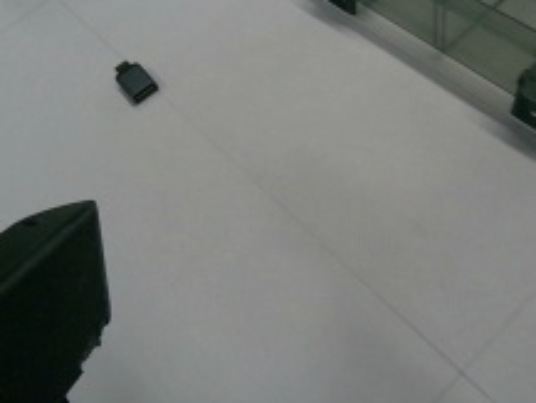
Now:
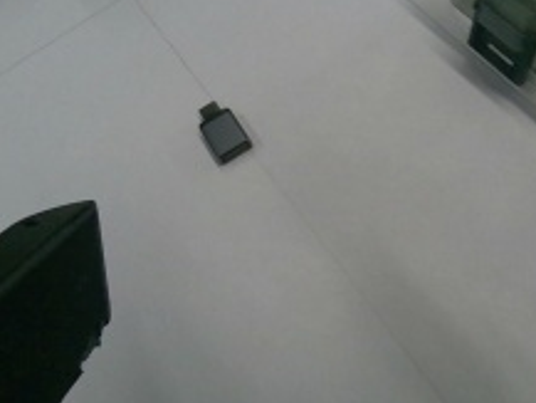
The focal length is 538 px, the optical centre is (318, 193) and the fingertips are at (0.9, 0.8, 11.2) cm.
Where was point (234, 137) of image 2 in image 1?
[143, 82]
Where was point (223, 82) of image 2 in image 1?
[132, 47]
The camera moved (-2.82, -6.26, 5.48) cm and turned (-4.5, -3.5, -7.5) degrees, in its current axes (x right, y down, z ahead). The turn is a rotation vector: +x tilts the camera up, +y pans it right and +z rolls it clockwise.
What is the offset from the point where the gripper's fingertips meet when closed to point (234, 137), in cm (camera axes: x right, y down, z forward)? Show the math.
Same point in image 1: (143, 82)
Lens distortion: small
Corrected for the turn = (143, 82) rotated by (4.5, 3.5, 7.5) degrees = (194, 19)
Parallax in y = 19 - 137 = -118 px
Pixels from centre = 19 - 193 = -174 px
Depth = (focal length · move down - pixels from centre · move ahead) / parallax = (538 · (-6.26) - (-174) · 5.48) / (-118) = (-3367.88 - (-953.52)) / (-118) = -2414.36 / (-118) = 20.5 cm
Right of the camera = (x - centre x) · depth / focal length = (234 - 318) · 20.5 / 538 = -3.2 cm
Down from the camera = (y - centre y) · depth / focal length = (137 - 193) · 20.5 / 538 = -2.1 cm
Offset = (right, down, depth) - fingertips = (-3.2, -2.1, 20.5) - (0.9, 0.8, 11.2) = (-4.1, -2.9, 9.3) cm
Between the fingers? no
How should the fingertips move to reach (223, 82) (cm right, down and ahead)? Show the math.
Same point in image 1: (132, 47)
Lens distortion: small
Corrected for the turn = (132, 47) rotated by (4.5, 3.5, 7.5) degrees = (187, -18)
Parallax in y = -18 - 82 = -100 px
Pixels from centre = -18 - 193 = -211 px
Depth = (focal length · move down - pixels from centre · move ahead) / parallax = (538 · (-6.26) - (-211) · 5.48) / (-100) = (-3367.88 - (-1156.28)) / (-100) = -2211.6 / (-100) = 22.1 cm
Right of the camera = (x - centre x) · depth / focal length = (223 - 318) · 22.1 / 538 = -3.9 cm
Down from the camera = (y - centre y) · depth / focal length = (82 - 193) · 22.1 / 538 = -4.6 cm
Offset = (right, down, depth) - fingertips = (-3.9, -4.6, 22.1) - (0.9, 0.8, 11.2) = (-4.8, -5.4, 10.9) cm
Between the fingers? no
